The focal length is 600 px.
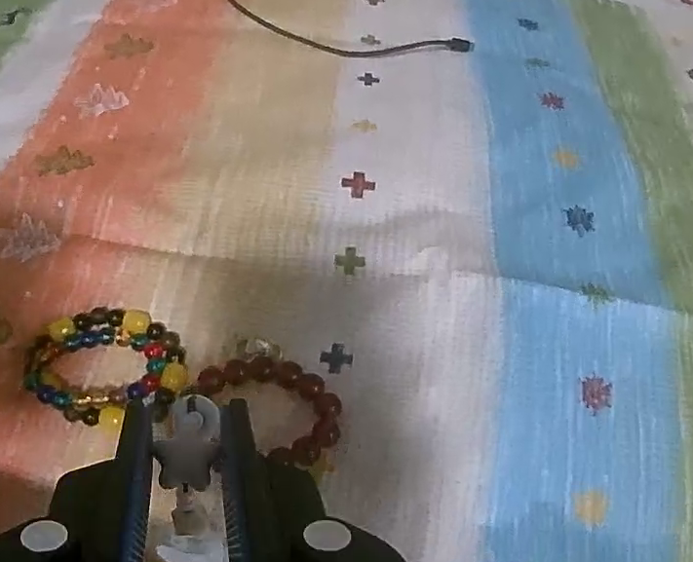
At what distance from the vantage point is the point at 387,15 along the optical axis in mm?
480

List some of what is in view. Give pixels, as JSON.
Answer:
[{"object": "white bead bracelet", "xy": [189, 458]}]

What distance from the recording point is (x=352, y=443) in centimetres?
27.3

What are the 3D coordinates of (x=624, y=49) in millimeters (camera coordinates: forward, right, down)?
(500, 277, -212)

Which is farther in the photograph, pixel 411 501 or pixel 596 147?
pixel 596 147

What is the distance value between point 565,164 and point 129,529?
38.2cm

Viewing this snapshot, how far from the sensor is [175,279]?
0.317 meters

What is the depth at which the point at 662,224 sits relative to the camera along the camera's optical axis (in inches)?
14.57

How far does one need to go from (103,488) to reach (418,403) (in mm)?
214

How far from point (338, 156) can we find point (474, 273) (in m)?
0.115

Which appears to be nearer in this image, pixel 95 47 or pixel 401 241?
pixel 401 241

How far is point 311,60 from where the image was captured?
435 millimetres

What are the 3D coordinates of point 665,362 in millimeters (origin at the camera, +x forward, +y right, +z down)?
(310, 188, 45)

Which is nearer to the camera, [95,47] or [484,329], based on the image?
[484,329]

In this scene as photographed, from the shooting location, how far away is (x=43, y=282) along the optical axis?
30.4 centimetres

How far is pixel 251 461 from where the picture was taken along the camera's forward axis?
98 millimetres

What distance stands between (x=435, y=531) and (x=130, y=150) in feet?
0.963

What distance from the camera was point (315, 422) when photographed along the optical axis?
0.912ft
